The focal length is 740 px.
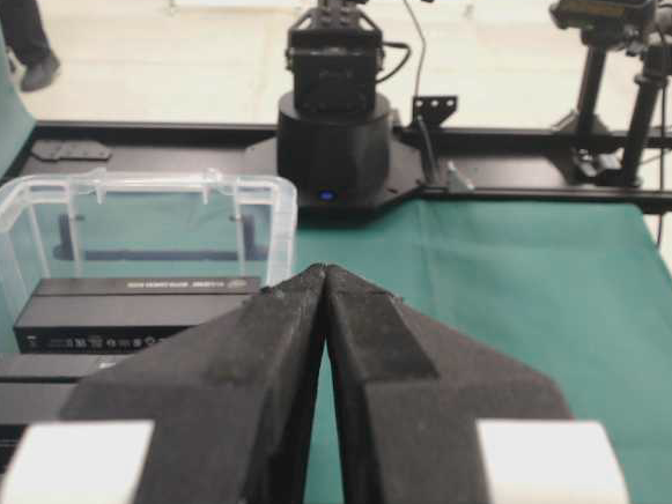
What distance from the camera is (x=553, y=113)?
2276 millimetres

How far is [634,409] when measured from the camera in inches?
18.77

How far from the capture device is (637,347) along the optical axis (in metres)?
0.54

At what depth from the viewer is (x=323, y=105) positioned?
2.192ft

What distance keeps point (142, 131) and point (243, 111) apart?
5.362 ft

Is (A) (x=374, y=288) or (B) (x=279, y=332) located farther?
(A) (x=374, y=288)

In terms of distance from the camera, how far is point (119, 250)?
49.3cm

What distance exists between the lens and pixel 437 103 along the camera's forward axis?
78.4cm

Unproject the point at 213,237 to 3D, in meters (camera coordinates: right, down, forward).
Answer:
(-0.081, -0.010, 0.487)

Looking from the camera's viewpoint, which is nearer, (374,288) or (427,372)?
(427,372)

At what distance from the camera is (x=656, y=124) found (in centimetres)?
80.8

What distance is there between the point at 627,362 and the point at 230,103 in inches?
82.40

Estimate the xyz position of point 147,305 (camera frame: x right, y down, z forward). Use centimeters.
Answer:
(-9.6, 2.7, 37.2)

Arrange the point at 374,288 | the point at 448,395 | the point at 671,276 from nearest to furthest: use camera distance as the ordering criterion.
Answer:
1. the point at 448,395
2. the point at 374,288
3. the point at 671,276

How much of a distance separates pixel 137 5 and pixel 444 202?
3107mm

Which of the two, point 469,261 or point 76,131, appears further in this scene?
point 76,131

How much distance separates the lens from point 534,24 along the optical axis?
3189 mm

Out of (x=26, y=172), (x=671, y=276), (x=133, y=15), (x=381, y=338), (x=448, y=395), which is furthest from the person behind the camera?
(x=133, y=15)

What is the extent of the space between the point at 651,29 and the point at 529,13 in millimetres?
2787

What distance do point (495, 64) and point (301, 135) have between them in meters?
2.21

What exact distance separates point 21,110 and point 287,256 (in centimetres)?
51.7

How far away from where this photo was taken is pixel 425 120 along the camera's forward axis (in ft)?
2.59

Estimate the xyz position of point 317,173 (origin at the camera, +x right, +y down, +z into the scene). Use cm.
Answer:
(-1.7, -7.1, 67.3)
